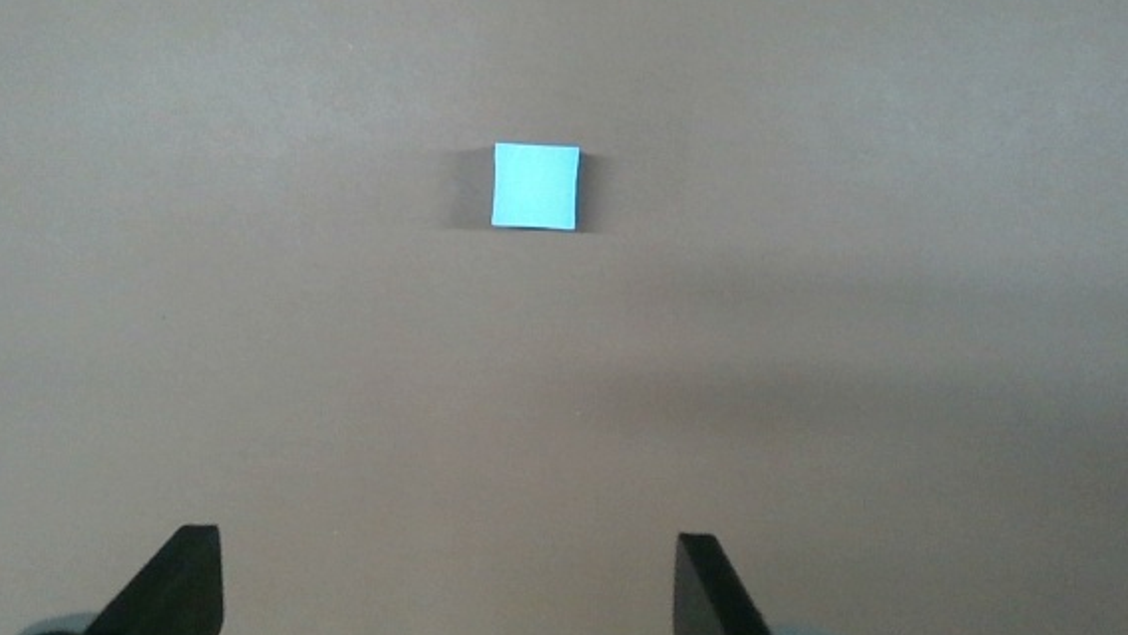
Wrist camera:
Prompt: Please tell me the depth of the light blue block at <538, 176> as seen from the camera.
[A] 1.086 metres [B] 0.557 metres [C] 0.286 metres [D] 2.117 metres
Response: B

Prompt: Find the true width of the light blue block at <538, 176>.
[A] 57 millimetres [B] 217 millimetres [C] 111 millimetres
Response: A

